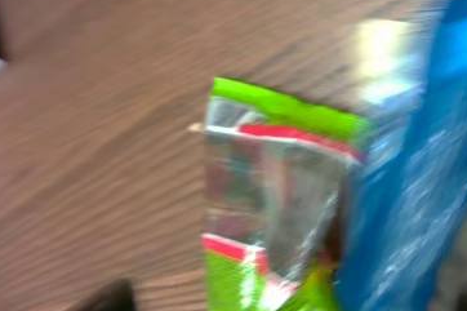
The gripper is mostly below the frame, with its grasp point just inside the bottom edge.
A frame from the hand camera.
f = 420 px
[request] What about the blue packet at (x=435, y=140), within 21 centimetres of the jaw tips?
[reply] yes
